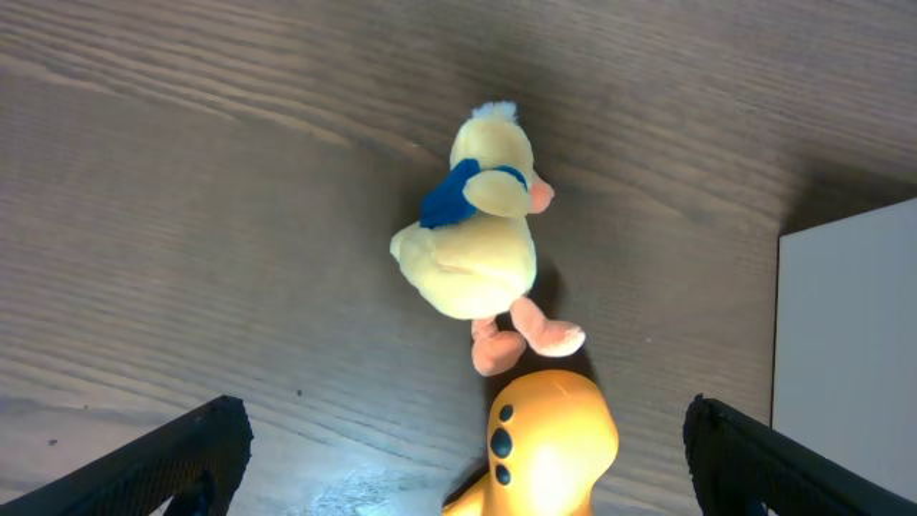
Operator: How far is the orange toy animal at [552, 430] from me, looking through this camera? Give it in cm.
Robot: It's about 21.9 centimetres away.
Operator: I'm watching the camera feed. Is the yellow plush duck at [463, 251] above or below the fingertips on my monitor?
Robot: In the photo, the yellow plush duck at [463, 251] is above the fingertips.
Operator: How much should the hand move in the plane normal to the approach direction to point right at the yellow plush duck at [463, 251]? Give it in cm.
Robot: The gripper should go 0.1 centimetres to the right and 2.5 centimetres down.
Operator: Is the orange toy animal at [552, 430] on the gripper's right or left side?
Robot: right
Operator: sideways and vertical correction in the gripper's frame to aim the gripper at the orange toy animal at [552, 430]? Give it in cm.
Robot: To line the gripper up with the orange toy animal at [552, 430] in its own frame, it should move 4.3 centimetres to the right and 9.7 centimetres down.
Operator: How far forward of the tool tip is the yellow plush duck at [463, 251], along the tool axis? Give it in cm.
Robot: Estimated 13.5 centimetres.
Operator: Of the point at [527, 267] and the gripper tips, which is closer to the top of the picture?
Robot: The point at [527, 267] is closer to the top edge than the gripper tips.
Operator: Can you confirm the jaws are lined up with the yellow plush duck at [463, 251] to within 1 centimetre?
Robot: No
